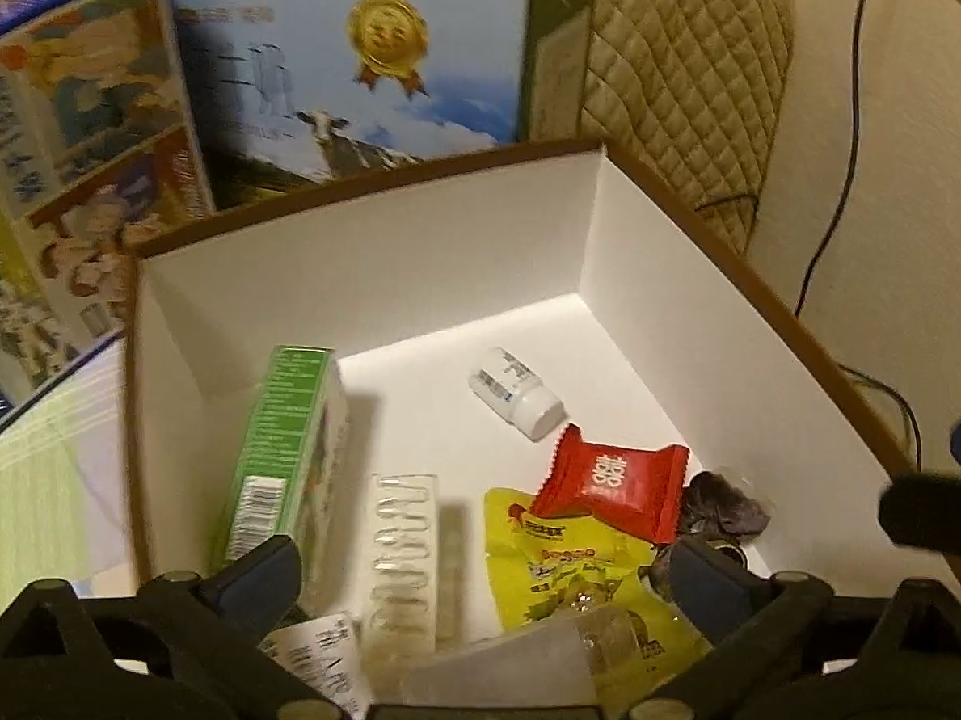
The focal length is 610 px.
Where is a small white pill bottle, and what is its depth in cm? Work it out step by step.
Position in the image: (518, 393)
Edge pixels: (498, 416), (537, 374)
Span in the image = √((537 - 498)² + (416 - 374)²) = 57 px
Physical span ≈ 3.0 cm
Depth = focal length · physical span / span in the image = 610 · 3.0 / 57 = 32.1 cm
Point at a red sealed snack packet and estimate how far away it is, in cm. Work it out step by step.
Position in the image: (611, 482)
Edge pixels: (551, 467), (681, 498)
Span in the image = √((681 - 551)² + (498 - 467)²) = 134 px
Physical span ≈ 6.3 cm
Depth = focal length · physical span / span in the image = 610 · 6.3 / 134 = 28.7 cm
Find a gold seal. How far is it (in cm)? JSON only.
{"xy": [373, 38], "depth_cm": 26.5}
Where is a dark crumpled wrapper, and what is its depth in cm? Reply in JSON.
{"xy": [724, 515], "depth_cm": 24.8}
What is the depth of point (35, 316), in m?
0.284
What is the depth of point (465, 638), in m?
0.252
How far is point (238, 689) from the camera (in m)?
0.064
